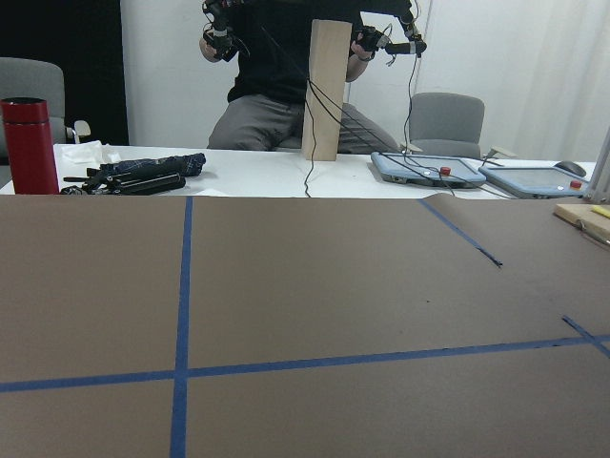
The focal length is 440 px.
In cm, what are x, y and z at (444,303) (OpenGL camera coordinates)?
(15.4, -8.0, -49.1)

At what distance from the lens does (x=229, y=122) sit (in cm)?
147.6

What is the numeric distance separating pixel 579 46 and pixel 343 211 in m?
2.708

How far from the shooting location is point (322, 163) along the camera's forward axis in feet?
4.428

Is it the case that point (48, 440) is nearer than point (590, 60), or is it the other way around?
point (48, 440)

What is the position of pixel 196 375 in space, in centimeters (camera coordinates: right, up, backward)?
(-8.8, -11.7, -36.0)

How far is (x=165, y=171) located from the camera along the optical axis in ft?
3.300

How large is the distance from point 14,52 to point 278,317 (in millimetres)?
2221

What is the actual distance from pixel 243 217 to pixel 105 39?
1.879 m

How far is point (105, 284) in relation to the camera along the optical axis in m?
0.466

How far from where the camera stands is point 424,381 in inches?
14.87

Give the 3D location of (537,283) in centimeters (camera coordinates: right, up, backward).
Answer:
(28.9, -6.5, -55.3)

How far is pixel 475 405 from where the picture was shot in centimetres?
35.6

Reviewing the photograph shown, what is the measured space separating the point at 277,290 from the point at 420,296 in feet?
0.530

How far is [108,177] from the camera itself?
0.881 meters

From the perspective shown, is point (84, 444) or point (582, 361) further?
point (582, 361)

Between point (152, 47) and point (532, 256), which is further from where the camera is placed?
point (152, 47)

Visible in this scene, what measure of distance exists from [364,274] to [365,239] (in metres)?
0.103

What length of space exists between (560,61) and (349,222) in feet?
9.253

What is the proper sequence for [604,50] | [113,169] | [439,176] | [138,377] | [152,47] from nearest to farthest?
1. [138,377]
2. [113,169]
3. [439,176]
4. [152,47]
5. [604,50]

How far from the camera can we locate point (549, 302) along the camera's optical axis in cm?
51.3

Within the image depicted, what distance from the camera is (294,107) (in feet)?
5.355

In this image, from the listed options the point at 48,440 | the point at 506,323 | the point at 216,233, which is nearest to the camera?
the point at 48,440
